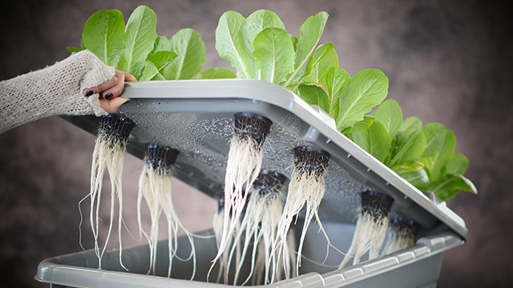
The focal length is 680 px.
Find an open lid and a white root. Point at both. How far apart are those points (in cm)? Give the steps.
Open lid: pixel (290, 127), depth ≈ 84.4 cm
White root: pixel (236, 186), depth ≈ 88.1 cm
Offset in the image plane ≈ 10.3 cm
Depth offset = 88.1 − 84.4 = 3.7 cm
Distance = √(offset in the image plane² + depth offset²) = √(10.3² + 3.7²) = 10.9 cm
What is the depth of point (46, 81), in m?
0.869
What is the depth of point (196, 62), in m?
1.031
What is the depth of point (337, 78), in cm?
95.4
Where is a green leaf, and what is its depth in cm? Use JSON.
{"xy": [307, 42], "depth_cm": 90.6}
